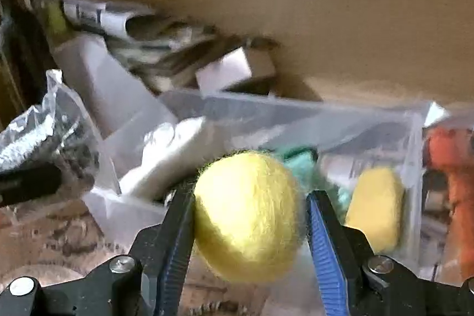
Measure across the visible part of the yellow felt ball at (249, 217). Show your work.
Physical span ~ 4.7 cm
Edges: (249, 150), (249, 284)
Span in pixels = 284 - 150 = 134 px
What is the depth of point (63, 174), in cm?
16.3
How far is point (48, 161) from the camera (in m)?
0.16
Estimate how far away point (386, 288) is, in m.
0.07
